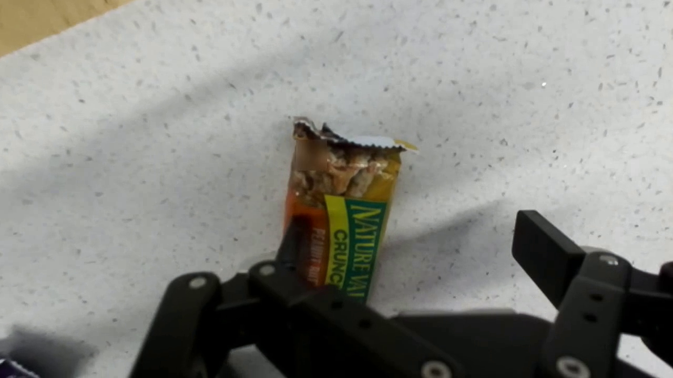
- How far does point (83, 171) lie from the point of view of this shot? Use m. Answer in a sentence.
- Point (83, 171) is at a depth of 0.166 m.
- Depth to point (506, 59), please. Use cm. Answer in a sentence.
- The range from the camera to point (506, 59) is 15.4 cm.
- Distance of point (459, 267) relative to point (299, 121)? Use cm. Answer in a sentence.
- Point (459, 267) lies at a distance from point (299, 121) of about 11.1 cm.
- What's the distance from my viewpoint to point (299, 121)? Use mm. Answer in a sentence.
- The camera is separated from point (299, 121) by 149 mm.
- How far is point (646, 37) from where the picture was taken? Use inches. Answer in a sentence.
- Looking through the camera, point (646, 37) is about 6.0 in away.
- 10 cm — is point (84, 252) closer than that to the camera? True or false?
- false
